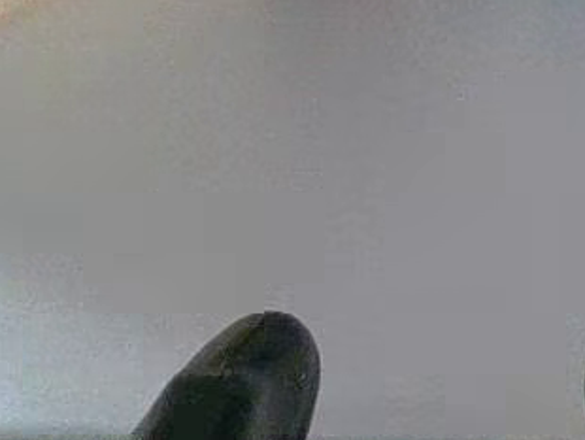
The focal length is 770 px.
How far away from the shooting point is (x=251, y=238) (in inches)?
8.36

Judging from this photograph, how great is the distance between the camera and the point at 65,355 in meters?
0.172

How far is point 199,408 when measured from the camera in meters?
0.072

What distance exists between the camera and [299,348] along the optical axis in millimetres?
96

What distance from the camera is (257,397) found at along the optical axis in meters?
0.076

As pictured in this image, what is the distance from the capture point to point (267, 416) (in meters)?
0.077

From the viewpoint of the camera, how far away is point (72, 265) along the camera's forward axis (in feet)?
0.678

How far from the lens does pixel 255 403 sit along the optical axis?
0.246 ft

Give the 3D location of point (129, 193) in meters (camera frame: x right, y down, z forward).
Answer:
(-0.050, -0.008, 0.251)

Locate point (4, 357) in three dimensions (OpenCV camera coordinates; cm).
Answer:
(-6.2, 3.0, 17.3)

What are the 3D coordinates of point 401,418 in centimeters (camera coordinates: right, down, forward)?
(1.8, 3.4, 12.6)

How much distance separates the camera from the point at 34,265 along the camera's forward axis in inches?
8.03
